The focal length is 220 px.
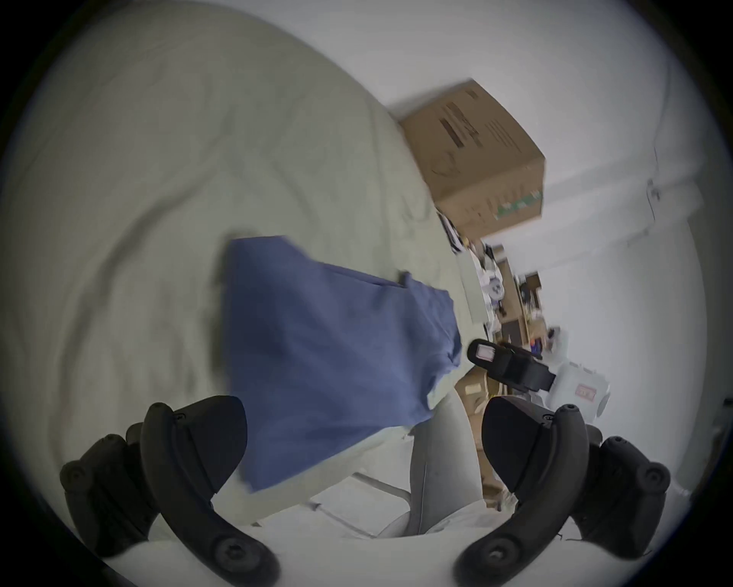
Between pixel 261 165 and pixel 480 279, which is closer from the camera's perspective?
pixel 261 165

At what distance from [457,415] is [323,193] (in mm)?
480

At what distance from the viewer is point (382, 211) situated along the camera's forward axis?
0.36 meters

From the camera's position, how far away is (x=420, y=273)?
41.3 centimetres

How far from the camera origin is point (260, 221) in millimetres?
167

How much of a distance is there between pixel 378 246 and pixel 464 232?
88.8 centimetres

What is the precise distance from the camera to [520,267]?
2460 millimetres

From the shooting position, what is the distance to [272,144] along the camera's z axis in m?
0.20

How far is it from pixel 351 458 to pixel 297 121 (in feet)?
1.43

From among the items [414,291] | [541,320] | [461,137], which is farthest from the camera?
[541,320]

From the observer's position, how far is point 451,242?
2.473 feet

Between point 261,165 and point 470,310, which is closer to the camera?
point 261,165

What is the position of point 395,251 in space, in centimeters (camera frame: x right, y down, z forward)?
(4.7, -7.1, 35.4)

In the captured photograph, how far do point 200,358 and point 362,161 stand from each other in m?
0.40

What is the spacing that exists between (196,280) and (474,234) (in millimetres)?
1212

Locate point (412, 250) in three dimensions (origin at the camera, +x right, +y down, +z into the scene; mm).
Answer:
(90, -88, 417)

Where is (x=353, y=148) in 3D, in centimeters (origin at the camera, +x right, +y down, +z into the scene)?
(-2.6, -28.0, 35.5)

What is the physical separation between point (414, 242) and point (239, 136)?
0.36m

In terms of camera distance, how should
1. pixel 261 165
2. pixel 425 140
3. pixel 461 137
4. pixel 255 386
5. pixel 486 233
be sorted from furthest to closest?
1. pixel 486 233
2. pixel 425 140
3. pixel 461 137
4. pixel 261 165
5. pixel 255 386

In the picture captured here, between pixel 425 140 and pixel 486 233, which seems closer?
pixel 425 140

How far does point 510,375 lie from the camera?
8.56 inches

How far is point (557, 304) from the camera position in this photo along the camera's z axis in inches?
88.12

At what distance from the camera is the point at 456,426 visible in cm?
37.3
